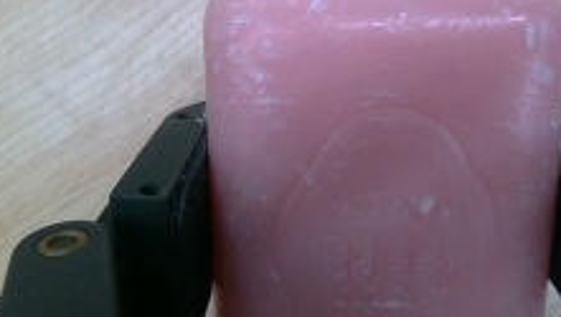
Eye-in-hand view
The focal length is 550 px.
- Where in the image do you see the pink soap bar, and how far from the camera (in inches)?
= (387, 211), 3.2 inches
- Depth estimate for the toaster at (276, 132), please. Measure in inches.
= No toaster visible.
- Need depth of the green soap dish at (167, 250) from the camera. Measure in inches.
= Green soap dish not found.
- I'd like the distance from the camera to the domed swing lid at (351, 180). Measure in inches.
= No domed swing lid in view.
